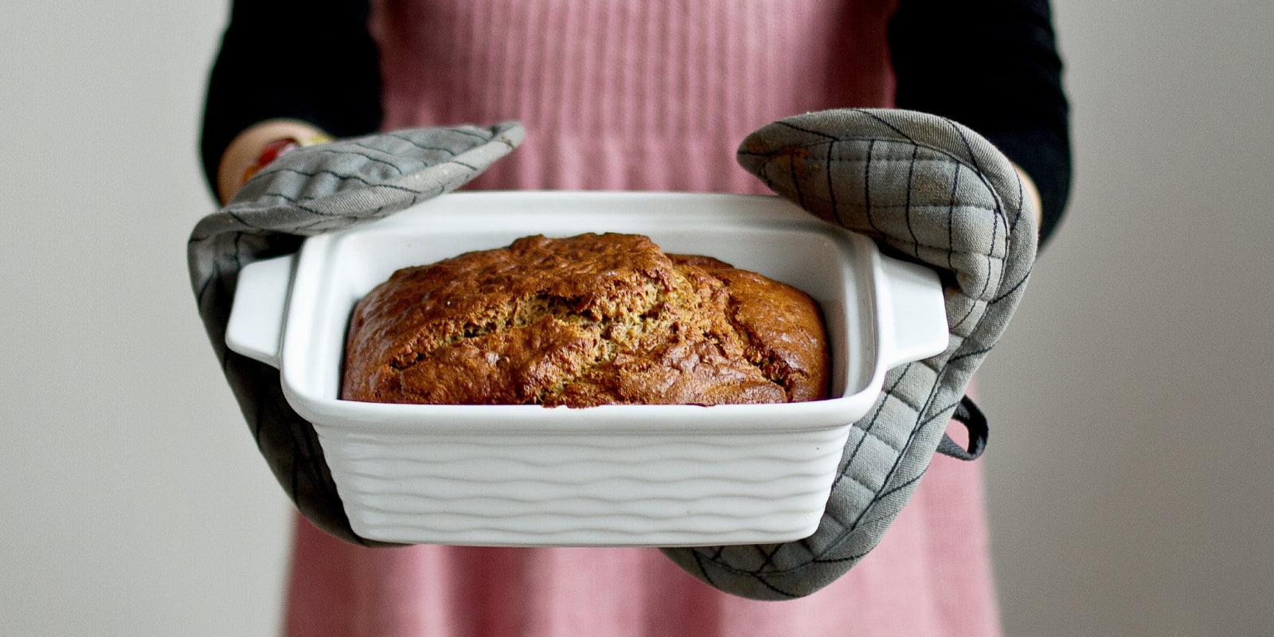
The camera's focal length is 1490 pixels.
**Question:** How wide should I open the fingers to get around the dish handle at (910, 312) in centimetres?
**Answer:** Just about 2.7 cm.

**Question:** Before I go further, how long is the baked loaf at (583, 329) in centimetres?
**Answer:** 19.6 cm.

**Question:** From the image, estimate how long the white ceramic baking dish at (598, 441) really is. Report lengths in centimetres.
**Answer:** It's about 27.8 cm long.

